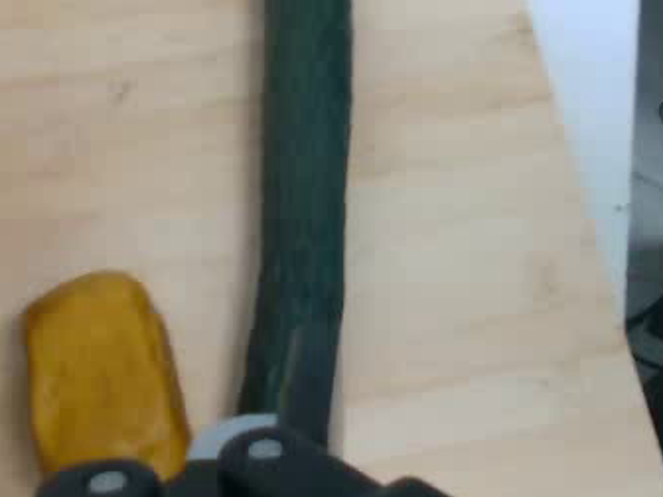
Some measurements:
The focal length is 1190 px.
1. Please report the distance between the lens and the potato near x=101, y=377. Report lengths in cm. Format: JSON
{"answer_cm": 43.3}
2. Estimate the real-world distance between the board near x=446, y=239 and the cucumber near x=304, y=121. Report lengths in cm. Format: JSON
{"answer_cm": 7.9}
3. How far is the surface at x=535, y=75 to the potato near x=101, y=377 (cm)? Format: JSON
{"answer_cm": 24.0}
4. i need the depth for the board near x=446, y=239
Report lengths in cm. Format: JSON
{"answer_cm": 50.8}
